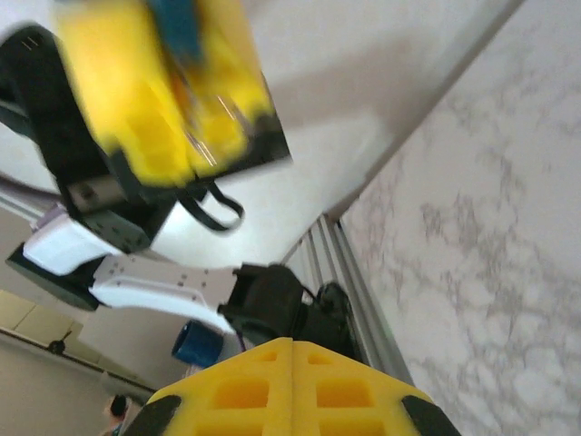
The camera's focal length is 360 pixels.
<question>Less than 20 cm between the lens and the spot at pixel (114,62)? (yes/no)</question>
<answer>Yes</answer>
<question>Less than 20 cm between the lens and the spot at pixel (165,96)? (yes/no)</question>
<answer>Yes</answer>
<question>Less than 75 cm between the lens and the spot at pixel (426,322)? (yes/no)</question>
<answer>Yes</answer>
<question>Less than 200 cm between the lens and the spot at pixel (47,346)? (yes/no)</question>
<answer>No</answer>
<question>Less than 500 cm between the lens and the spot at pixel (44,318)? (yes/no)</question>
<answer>Yes</answer>
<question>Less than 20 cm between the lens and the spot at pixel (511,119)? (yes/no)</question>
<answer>No</answer>
